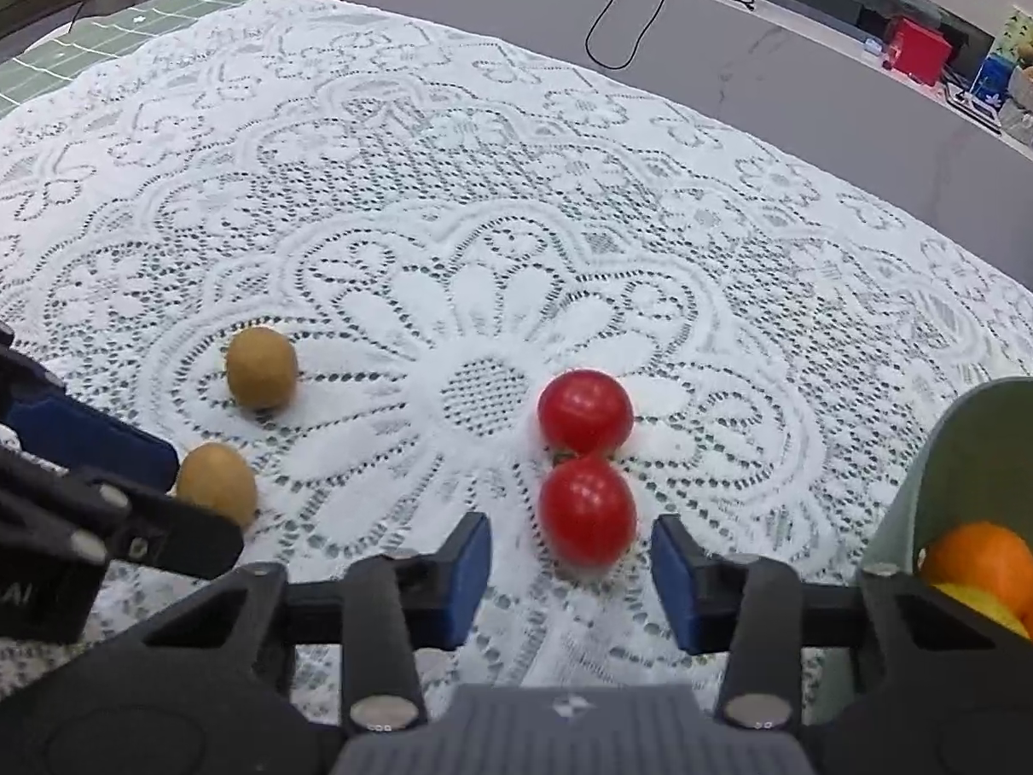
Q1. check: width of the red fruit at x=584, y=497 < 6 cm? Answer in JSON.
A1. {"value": true}

